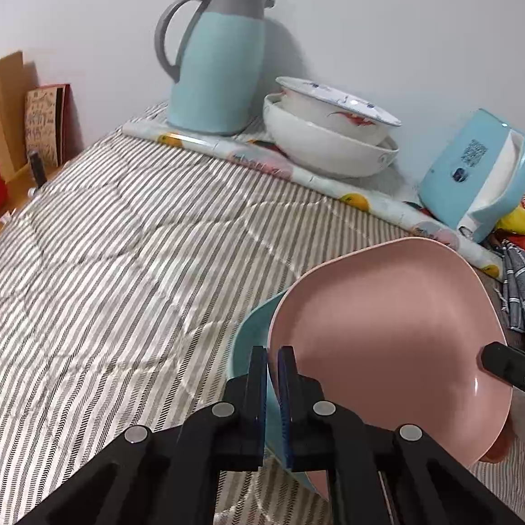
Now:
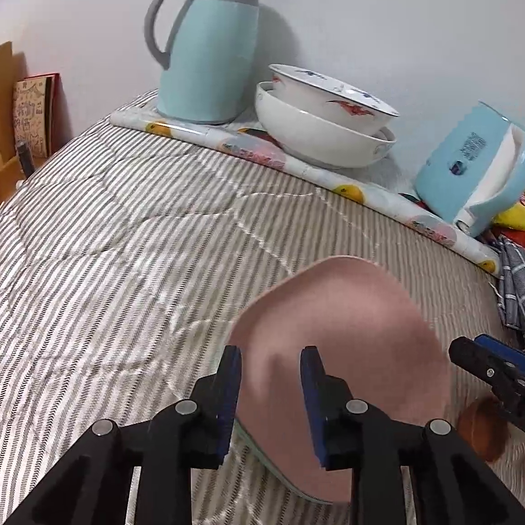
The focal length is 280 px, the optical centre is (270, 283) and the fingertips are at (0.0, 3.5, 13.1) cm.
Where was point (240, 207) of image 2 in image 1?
[249, 216]
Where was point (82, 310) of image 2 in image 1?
[98, 312]
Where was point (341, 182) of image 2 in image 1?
[347, 191]
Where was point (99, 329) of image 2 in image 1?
[115, 330]
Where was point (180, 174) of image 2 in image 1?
[192, 183]
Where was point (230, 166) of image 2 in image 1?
[239, 176]
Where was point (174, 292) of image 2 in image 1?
[187, 295]
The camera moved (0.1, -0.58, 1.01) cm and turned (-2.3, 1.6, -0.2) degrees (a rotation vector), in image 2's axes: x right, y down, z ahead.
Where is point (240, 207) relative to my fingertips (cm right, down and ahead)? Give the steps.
Same point in image 1: (249, 216)
Lens distortion: small
Corrected for the turn = (249, 216) rotated by (2.3, -1.6, 0.2) degrees = (241, 204)
Disparity in y = 204 - 207 = -3 px, too small to triangulate
Depth by eye ≈ 26.2 cm
Right of the camera ≈ -2.9 cm
Down from the camera ≈ -7.3 cm
From the fingertips = (right, down, depth) - fingertips = (-2.9, -7.3, 26.2) - (0.0, 3.5, 13.1) = (-2.9, -10.8, 13.1) cm
Between the fingers? no
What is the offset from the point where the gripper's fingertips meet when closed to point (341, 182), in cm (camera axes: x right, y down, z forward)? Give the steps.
Same point in image 1: (347, 191)
Lens distortion: small
Corrected for the turn = (347, 191) rotated by (2.3, -1.6, 0.2) degrees = (340, 179)
Disparity in y = 179 - 182 = -3 px, too small to triangulate
Depth by eye ≈ 30.0 cm
Right of the camera ≈ 8.2 cm
Down from the camera ≈ -11.7 cm
From the fingertips = (right, down, depth) - fingertips = (8.2, -11.7, 30.0) - (0.0, 3.5, 13.1) = (8.2, -15.2, 16.9) cm
Between the fingers? no
